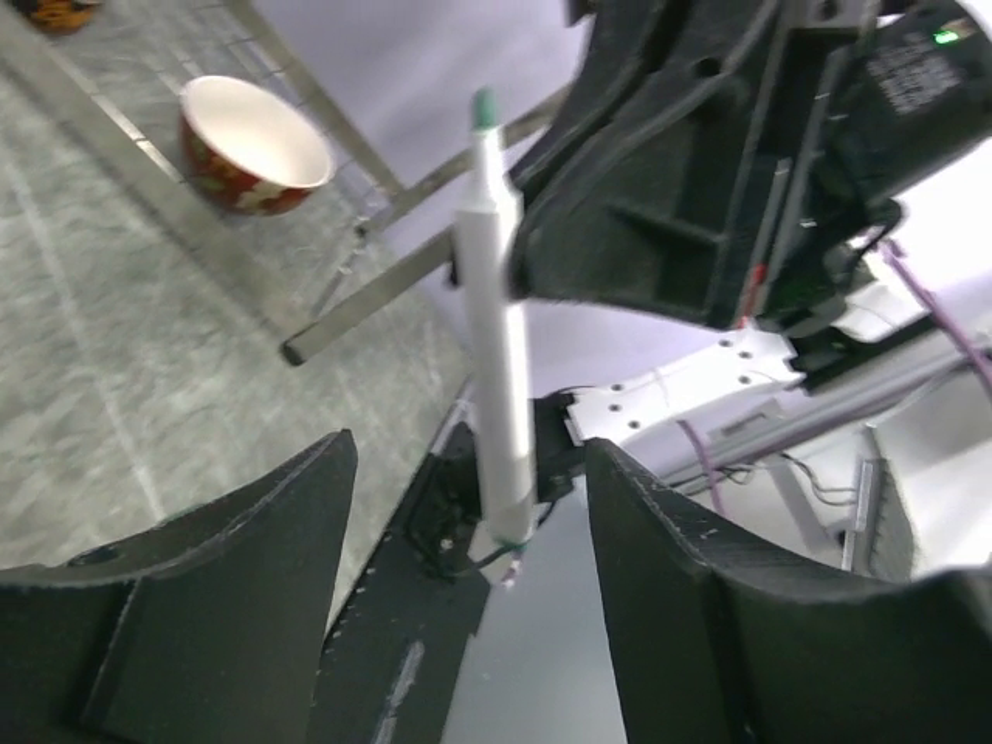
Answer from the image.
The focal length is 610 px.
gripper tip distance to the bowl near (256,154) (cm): 42.1
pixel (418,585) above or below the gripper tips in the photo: below
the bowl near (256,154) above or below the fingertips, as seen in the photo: above
